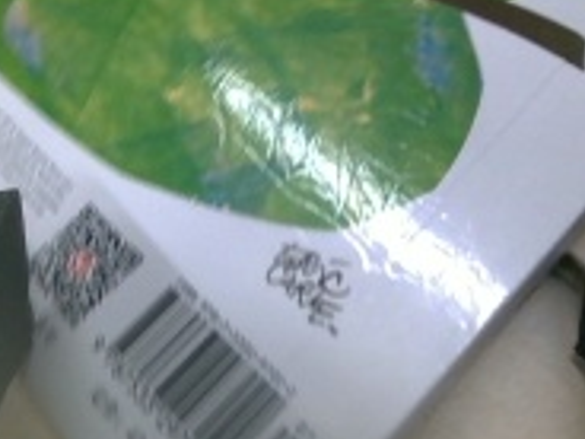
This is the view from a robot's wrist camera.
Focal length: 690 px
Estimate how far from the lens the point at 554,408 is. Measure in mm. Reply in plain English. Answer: Measured from the camera, the point at 554,408 is 103 millimetres away.
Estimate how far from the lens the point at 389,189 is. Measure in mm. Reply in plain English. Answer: Measured from the camera, the point at 389,189 is 90 millimetres away.
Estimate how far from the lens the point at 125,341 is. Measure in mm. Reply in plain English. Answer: Measured from the camera, the point at 125,341 is 87 millimetres away.
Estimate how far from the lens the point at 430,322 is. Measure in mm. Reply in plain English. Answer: Measured from the camera, the point at 430,322 is 84 millimetres away.
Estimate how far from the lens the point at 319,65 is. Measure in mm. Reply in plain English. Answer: Measured from the camera, the point at 319,65 is 99 millimetres away.
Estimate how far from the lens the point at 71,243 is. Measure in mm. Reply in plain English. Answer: Measured from the camera, the point at 71,243 is 94 millimetres away.
